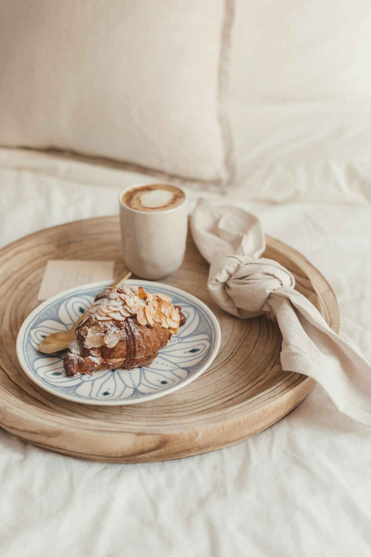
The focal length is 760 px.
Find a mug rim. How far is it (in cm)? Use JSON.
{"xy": [152, 183], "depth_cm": 92.2}
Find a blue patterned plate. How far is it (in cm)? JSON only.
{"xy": [118, 382], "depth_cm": 73.8}
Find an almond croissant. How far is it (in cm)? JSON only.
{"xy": [122, 331], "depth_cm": 73.4}
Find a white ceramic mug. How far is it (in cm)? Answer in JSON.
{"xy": [153, 237], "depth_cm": 86.7}
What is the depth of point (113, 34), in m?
1.073
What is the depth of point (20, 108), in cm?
112.4
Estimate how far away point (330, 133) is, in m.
1.158
